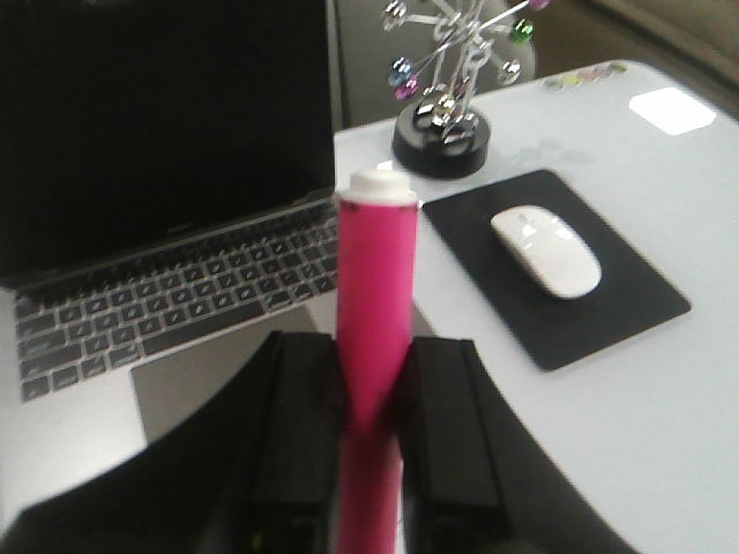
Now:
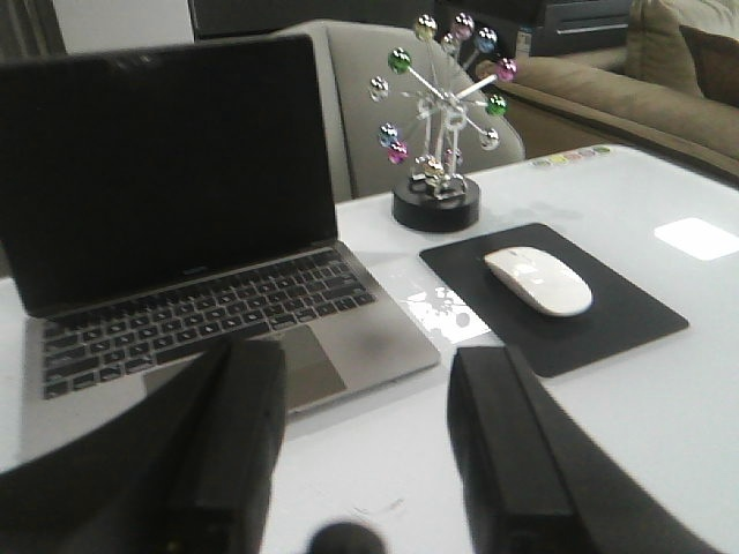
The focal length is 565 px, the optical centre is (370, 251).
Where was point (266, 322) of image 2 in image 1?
[259, 301]
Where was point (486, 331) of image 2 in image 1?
[489, 311]
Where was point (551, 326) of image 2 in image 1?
[556, 307]
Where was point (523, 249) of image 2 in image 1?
[532, 211]
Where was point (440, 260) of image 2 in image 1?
[444, 219]
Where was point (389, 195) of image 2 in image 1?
[389, 125]
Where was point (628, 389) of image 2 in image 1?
[631, 386]
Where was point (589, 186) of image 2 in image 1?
[601, 119]
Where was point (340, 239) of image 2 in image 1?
[337, 188]
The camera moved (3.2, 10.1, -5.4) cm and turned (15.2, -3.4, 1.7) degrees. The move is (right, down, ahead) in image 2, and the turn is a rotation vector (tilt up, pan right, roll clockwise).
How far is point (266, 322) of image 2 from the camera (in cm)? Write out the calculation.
Same point in image 1: (259, 301)
Lens distortion: small
Corrected for the turn = (259, 301) rotated by (-15.2, 3.4, -1.7) degrees = (292, 461)
Parallax in y = 461 - 322 = 139 px
Pixels from centre = 461 - 251 = 210 px
Depth = (focal length × move down - pixels from centre × move ahead) / parallax = (565 × 10.1 - 210 × (-5.4)) / 139 = (5706.5 - (-1134)) / 139 = 6840.5 / 139 = 49.2 cm
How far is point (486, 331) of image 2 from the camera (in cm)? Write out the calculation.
Same point in image 1: (489, 311)
Lens distortion: small
Corrected for the turn = (489, 311) rotated by (-15.2, 3.4, -1.7) degrees = (538, 469)
Parallax in y = 469 - 331 = 138 px
Pixels from centre = 469 - 251 = 218 px
Depth = (focal length × move down - pixels from centre × move ahead) / parallax = (565 × 10.1 - 218 × (-5.4)) / 138 = (5706.5 - (-1177.2)) / 138 = 6883.7 / 138 = 49.9 cm
